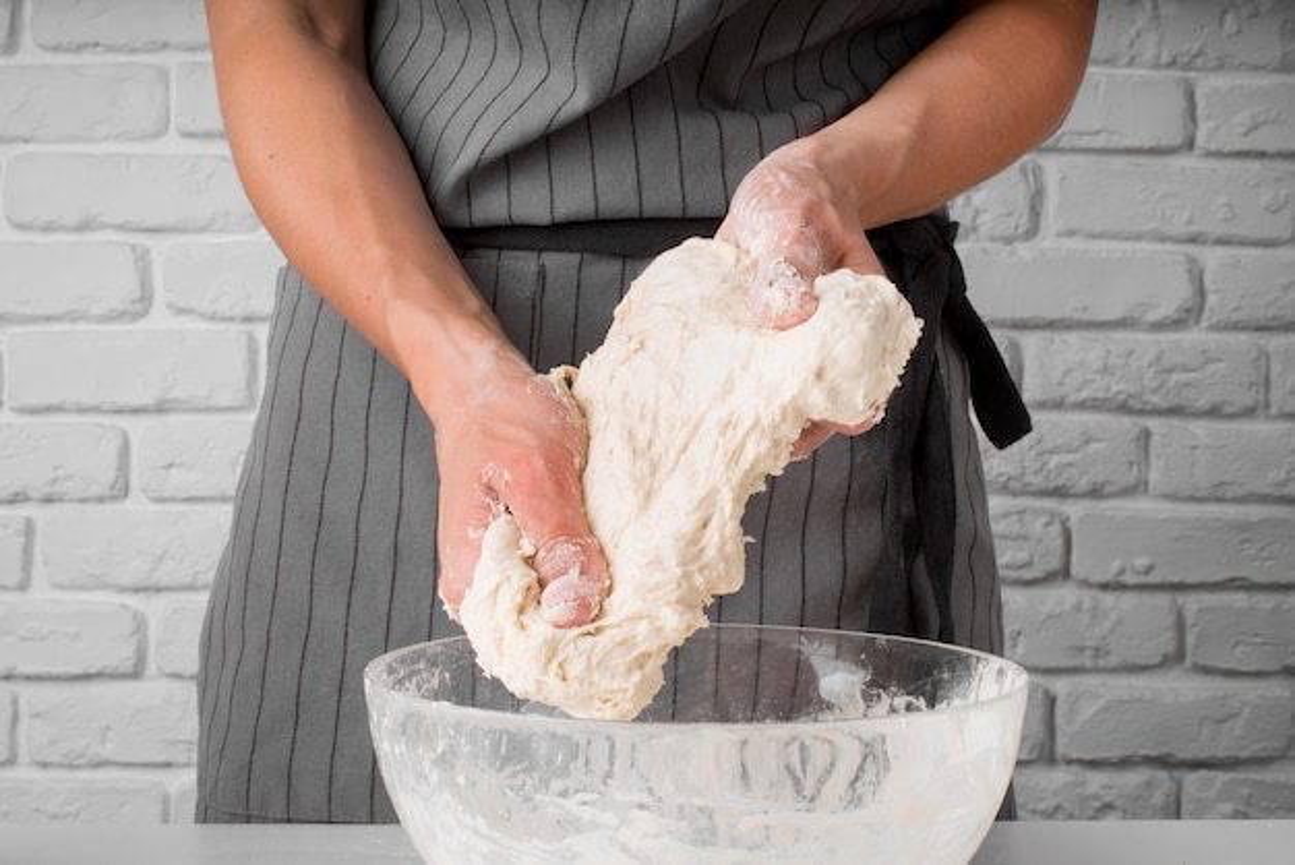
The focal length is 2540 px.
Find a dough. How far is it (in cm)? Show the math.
Position in the image: (679, 466)
Edge pixels: (518, 694), (836, 272)
Span in the image = √((836 − 518)² + (694 − 272)²) = 528 px
Real span ≈ 24.0 cm
Distance = focal length × real span ÷ span in the image = 2540 × 24.0 ÷ 528 = 115.5 cm
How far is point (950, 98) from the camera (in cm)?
143.9
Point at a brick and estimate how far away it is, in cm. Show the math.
Position in the image: (131, 369)
Edge pixels: (9, 373), (253, 369)
Span in the image = √((253 − 9)² + (373 − 369)²) = 244 px
Real span ≈ 20.0 cm
Distance = focal length × real span ÷ span in the image = 2540 × 20.0 ÷ 244 = 208.2 cm
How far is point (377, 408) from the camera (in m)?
1.477
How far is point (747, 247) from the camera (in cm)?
121.0
